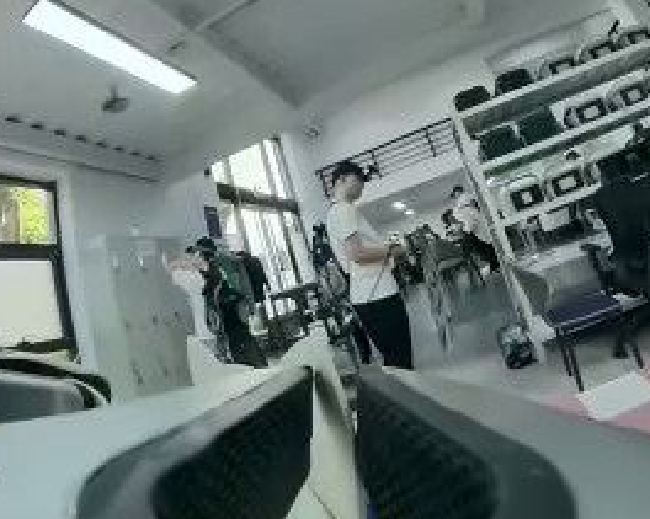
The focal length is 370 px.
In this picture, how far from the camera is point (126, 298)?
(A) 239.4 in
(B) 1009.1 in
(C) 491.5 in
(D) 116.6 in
(D) 116.6 in
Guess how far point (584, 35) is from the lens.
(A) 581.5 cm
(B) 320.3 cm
(A) 581.5 cm
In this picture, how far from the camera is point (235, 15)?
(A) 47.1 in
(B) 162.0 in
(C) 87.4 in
(C) 87.4 in
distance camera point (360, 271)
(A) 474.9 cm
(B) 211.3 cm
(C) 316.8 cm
(B) 211.3 cm
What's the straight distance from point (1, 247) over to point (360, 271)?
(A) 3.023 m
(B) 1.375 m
(A) 3.023 m
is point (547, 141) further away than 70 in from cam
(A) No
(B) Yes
(B) Yes
